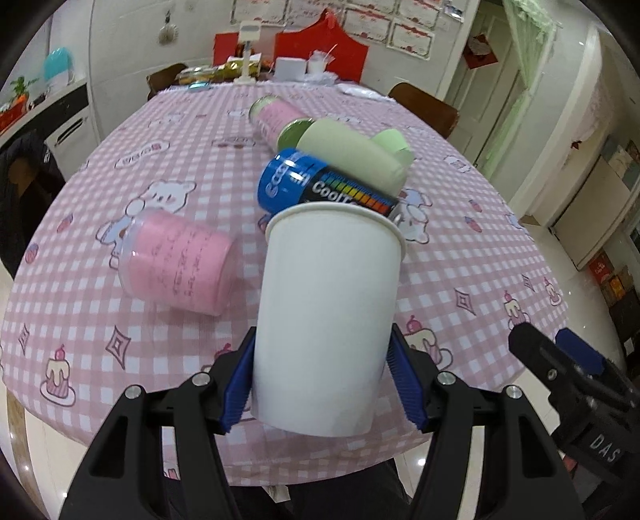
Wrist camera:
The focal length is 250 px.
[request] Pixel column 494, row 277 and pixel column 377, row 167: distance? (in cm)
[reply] 19.1 cm
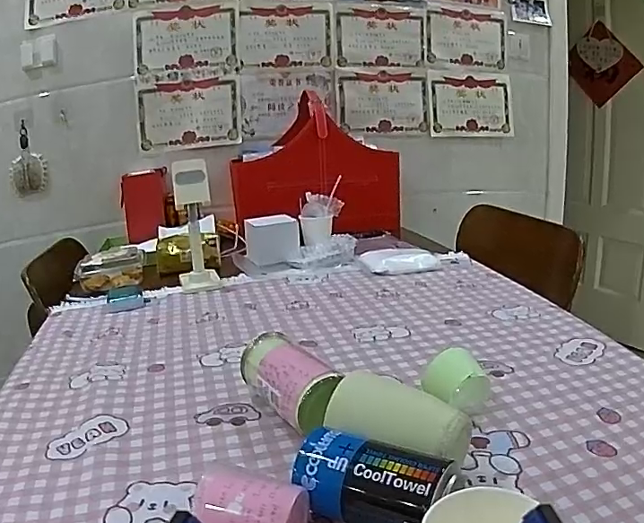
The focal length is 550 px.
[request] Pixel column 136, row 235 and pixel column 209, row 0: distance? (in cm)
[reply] 66.5 cm
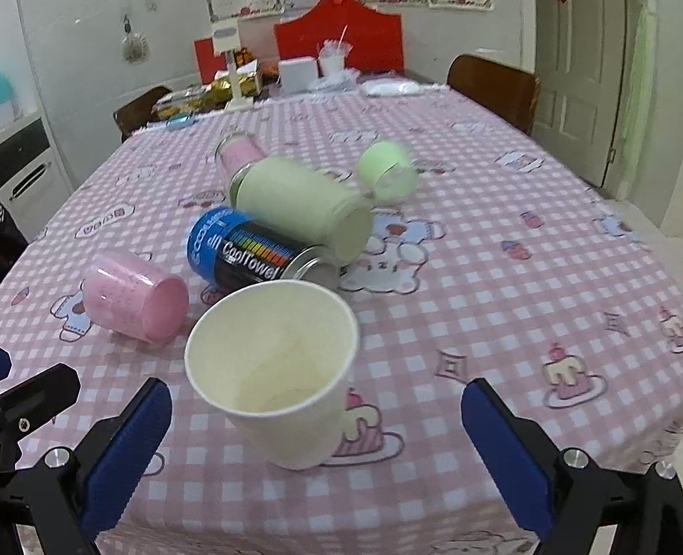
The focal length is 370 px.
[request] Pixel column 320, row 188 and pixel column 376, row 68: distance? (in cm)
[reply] 100.7 cm
